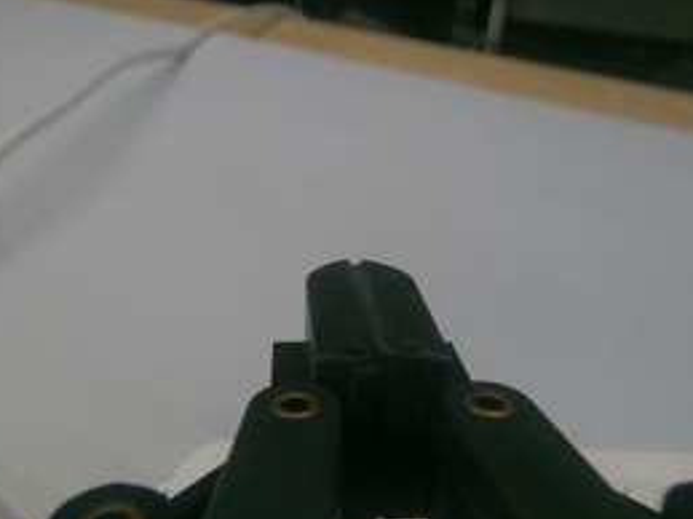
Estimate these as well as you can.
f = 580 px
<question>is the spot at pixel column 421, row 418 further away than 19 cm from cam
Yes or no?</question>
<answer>no</answer>
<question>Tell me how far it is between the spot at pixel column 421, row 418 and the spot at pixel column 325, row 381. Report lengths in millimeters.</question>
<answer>14 mm</answer>
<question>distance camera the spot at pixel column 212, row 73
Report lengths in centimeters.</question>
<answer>I'd estimate 41.4 cm.</answer>
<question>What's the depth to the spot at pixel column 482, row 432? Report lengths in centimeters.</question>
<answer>Roughly 6.7 cm.</answer>
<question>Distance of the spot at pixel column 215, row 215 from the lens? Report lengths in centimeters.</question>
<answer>29.4 cm or so.</answer>
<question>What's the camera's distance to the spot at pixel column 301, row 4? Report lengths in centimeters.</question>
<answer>Roughly 207.9 cm from the viewpoint.</answer>
